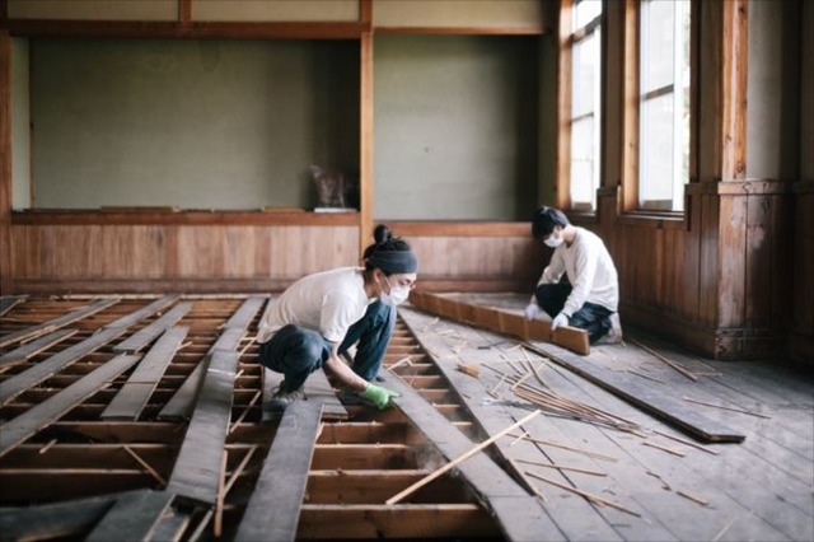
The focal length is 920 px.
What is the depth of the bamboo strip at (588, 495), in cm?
286.3
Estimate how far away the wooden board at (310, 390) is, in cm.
413.3
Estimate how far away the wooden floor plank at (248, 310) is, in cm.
702.7
